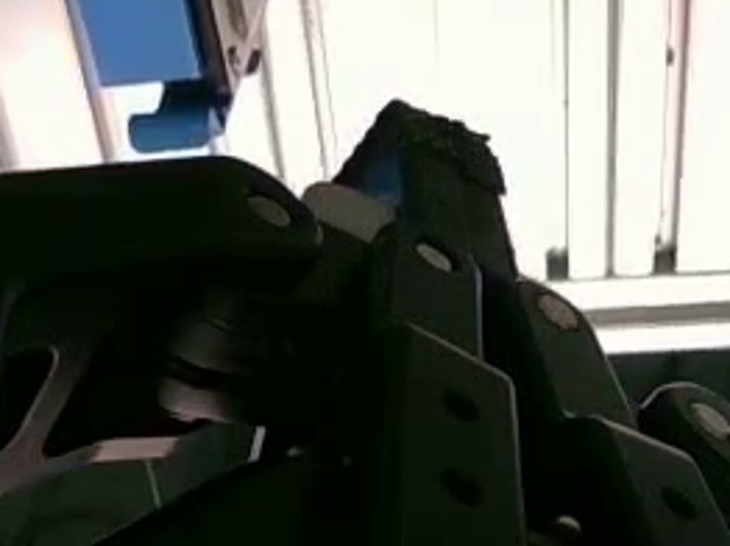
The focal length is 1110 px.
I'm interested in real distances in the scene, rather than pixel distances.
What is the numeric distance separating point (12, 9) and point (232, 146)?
0.089 m

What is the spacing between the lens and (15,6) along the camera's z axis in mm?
372

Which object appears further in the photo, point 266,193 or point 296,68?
point 296,68

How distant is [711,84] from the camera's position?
1.241 ft

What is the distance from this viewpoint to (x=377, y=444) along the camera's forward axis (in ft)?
0.282

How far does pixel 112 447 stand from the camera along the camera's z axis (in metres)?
0.102

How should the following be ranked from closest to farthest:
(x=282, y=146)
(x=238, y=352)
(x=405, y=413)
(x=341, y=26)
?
(x=405, y=413), (x=238, y=352), (x=341, y=26), (x=282, y=146)

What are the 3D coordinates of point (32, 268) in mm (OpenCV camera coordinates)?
(-27, 0, 89)

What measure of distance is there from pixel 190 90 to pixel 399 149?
77 millimetres

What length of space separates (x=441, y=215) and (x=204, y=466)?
0.048m

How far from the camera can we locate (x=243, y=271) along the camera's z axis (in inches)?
4.17

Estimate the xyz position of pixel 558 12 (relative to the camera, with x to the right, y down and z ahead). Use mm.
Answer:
(64, -87, 367)

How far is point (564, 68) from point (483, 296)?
0.866 ft

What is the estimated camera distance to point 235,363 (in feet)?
0.360

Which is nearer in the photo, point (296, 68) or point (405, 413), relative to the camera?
point (405, 413)

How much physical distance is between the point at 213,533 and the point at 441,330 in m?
0.036

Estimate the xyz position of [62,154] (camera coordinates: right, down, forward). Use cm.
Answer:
(-11.1, -4.4, 40.3)

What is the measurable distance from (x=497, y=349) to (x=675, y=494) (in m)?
0.030

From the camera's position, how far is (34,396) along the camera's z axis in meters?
0.095

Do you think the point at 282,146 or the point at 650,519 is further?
the point at 282,146

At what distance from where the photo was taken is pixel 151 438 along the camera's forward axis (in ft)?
0.344

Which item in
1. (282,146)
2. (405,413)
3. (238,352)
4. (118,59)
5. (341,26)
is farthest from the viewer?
(282,146)

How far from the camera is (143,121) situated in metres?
0.212
